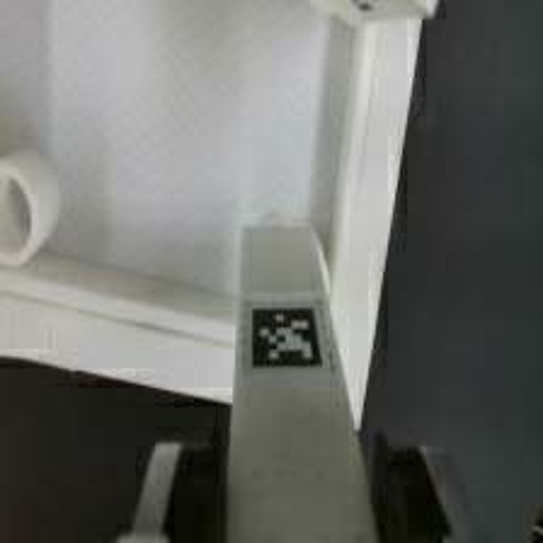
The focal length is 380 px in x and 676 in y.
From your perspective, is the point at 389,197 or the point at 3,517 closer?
the point at 389,197

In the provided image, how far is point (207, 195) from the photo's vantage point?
24.0cm

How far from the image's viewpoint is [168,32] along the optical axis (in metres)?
0.222

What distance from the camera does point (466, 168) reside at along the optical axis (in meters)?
0.245

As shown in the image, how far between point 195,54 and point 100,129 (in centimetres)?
6.3

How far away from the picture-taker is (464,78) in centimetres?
23.4

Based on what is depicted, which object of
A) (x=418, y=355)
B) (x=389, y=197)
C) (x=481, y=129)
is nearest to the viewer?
(x=389, y=197)

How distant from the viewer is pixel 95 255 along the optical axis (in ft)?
0.799

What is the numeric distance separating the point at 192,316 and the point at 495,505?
0.793 feet

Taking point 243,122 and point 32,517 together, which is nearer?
point 243,122

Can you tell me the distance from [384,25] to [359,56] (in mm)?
15

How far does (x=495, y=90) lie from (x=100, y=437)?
28.9cm

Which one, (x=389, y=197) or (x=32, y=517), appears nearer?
(x=389, y=197)

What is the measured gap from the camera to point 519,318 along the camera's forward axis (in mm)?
265

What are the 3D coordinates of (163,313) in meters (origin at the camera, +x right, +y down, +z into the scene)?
(-0.066, 0.015, 0.225)

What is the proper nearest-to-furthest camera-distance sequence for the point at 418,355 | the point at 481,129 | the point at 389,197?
the point at 389,197, the point at 481,129, the point at 418,355

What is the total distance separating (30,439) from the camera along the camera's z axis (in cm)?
26.6

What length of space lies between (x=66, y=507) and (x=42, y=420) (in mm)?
42

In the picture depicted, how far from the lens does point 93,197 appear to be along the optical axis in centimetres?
23.7

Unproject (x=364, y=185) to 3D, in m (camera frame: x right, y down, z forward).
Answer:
(0.051, -0.026, 0.217)

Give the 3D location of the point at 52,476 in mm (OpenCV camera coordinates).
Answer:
(-158, 83, 271)

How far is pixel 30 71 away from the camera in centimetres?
22.3

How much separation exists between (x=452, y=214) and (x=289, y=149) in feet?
0.358
